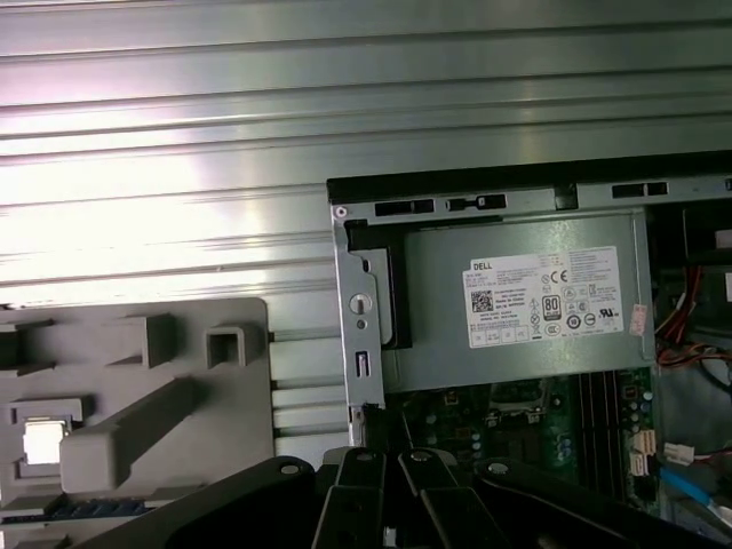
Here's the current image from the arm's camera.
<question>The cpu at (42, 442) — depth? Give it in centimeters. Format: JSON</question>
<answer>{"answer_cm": 34.8}</answer>
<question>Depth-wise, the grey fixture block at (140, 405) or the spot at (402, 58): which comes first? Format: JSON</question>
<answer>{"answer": "grey fixture block at (140, 405)"}</answer>
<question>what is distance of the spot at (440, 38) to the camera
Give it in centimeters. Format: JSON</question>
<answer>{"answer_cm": 37.3}</answer>
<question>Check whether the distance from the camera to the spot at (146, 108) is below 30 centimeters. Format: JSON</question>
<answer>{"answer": false}</answer>
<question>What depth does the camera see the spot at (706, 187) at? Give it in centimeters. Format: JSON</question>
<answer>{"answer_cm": 21.3}</answer>
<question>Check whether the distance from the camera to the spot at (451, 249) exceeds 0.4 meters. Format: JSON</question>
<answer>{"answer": false}</answer>
